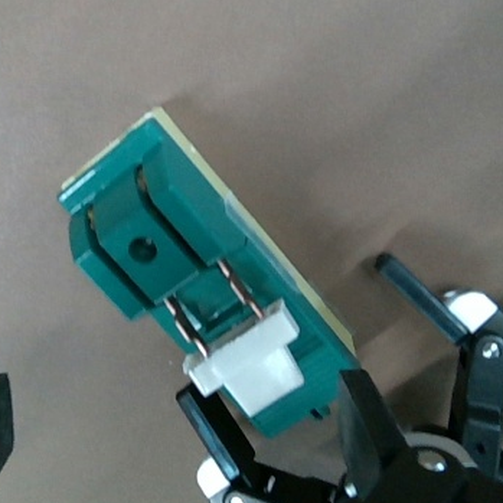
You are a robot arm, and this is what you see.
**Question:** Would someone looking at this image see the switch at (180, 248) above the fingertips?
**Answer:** yes

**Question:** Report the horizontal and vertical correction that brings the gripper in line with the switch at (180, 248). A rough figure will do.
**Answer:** right 0.00 m; up 0.04 m

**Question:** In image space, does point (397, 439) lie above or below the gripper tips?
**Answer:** below

